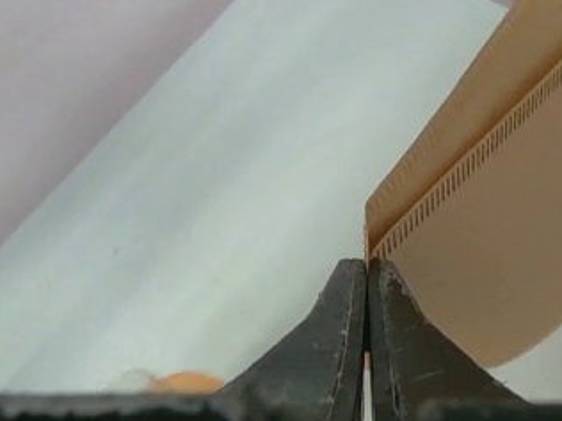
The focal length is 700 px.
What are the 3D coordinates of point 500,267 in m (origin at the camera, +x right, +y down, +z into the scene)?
(0.053, 0.014, 0.164)

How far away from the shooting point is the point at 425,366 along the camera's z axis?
8.6 cm

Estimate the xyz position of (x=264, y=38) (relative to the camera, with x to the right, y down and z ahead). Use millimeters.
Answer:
(-19, -210, 851)

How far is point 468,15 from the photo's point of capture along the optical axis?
69.4 centimetres

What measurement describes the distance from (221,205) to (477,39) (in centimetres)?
31.8

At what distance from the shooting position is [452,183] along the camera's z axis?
146mm

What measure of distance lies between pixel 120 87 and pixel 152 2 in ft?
0.410

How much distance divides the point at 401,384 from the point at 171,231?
2.342ft

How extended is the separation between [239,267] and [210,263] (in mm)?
37

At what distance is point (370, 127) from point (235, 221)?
0.171 metres

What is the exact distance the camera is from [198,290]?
0.721m

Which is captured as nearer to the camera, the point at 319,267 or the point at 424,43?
the point at 319,267

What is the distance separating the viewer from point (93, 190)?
889mm

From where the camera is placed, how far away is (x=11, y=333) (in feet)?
2.781

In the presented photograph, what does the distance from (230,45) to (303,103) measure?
171mm

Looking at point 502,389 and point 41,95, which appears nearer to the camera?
point 502,389

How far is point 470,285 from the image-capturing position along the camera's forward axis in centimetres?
16.1

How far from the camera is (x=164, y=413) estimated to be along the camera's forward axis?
36 millimetres

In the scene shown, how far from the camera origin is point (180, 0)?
94.9 centimetres

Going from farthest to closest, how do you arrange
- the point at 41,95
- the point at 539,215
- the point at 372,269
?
1. the point at 41,95
2. the point at 539,215
3. the point at 372,269

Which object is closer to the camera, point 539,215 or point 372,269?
point 372,269

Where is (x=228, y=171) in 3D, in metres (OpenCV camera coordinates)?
(-0.055, -0.043, 0.777)

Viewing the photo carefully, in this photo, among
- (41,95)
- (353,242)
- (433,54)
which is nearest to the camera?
(353,242)
